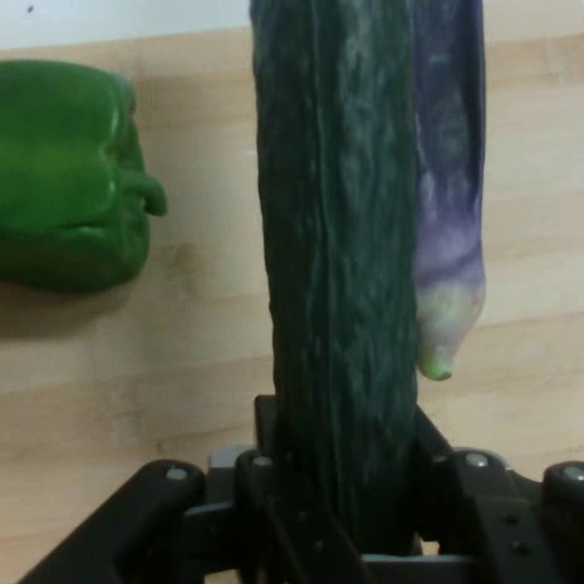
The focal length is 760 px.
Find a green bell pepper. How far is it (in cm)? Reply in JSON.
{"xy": [15, 172], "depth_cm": 22.1}
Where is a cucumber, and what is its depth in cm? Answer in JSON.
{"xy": [337, 251], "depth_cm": 13.5}
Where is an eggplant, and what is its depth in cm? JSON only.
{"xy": [451, 190], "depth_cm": 25.2}
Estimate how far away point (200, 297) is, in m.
0.265
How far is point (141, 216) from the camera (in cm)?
25.1
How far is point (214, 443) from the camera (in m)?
0.250
